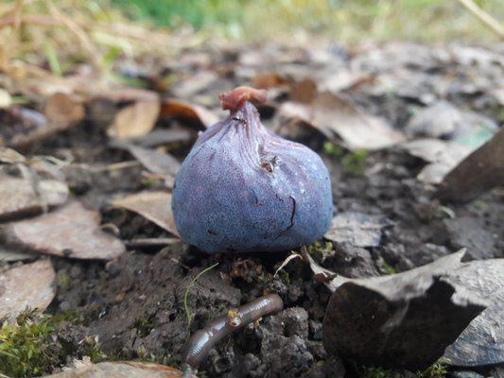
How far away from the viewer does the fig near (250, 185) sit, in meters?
0.206 meters
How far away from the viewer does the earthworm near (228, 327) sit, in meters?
0.195 meters
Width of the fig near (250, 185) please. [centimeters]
4.5 centimeters
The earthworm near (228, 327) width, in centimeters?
0.5 centimeters
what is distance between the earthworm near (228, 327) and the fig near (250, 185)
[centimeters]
4.0 centimeters
